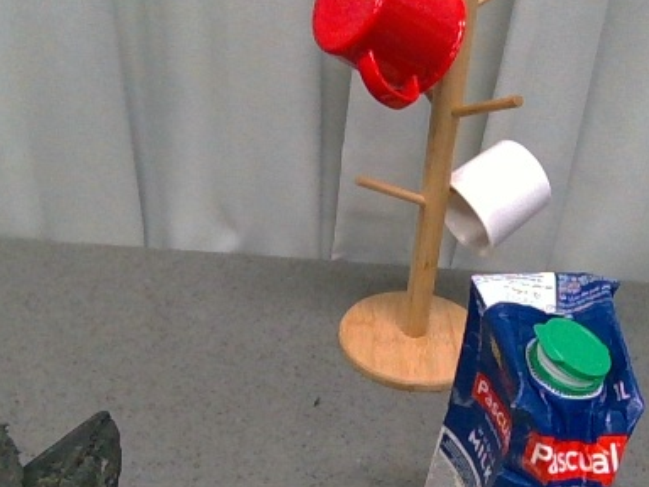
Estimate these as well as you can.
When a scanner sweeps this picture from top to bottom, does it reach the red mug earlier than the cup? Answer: yes
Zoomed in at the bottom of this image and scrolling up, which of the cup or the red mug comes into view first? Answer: the cup
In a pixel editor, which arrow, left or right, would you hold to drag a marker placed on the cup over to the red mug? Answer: left
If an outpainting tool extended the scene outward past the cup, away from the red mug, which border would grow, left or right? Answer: right
